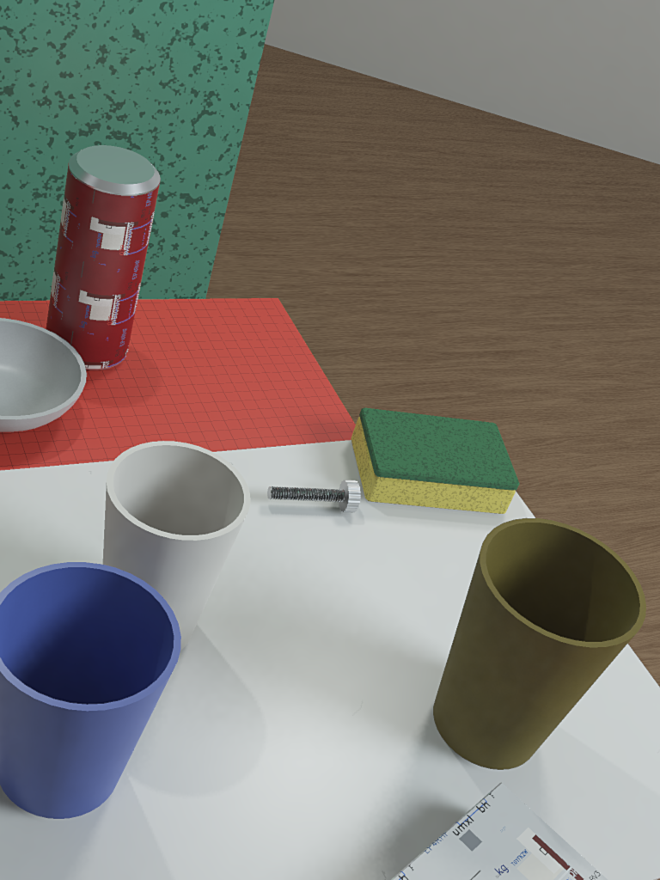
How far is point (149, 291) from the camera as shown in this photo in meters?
1.02

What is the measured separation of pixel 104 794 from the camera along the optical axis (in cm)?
51.9

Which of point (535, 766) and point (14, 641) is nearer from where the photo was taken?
point (14, 641)

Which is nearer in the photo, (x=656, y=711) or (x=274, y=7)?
(x=656, y=711)

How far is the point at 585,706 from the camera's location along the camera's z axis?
0.65 metres

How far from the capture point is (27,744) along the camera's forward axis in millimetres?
477

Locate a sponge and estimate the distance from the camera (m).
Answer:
(433,461), 0.734 m

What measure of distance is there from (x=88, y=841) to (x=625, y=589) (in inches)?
10.60

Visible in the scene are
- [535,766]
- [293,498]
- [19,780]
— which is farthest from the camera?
[293,498]

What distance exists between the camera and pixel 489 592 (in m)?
0.54

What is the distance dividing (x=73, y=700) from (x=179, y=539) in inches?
3.63

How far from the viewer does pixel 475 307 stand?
236.8cm

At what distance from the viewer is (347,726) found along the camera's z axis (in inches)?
23.44

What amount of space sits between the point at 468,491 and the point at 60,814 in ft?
1.07

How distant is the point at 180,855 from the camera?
0.52 metres

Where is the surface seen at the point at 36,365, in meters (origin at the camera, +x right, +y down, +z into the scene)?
(-0.180, -0.046, 0.737)

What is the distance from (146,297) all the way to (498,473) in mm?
407

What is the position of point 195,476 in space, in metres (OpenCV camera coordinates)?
(-0.066, 0.018, 0.588)
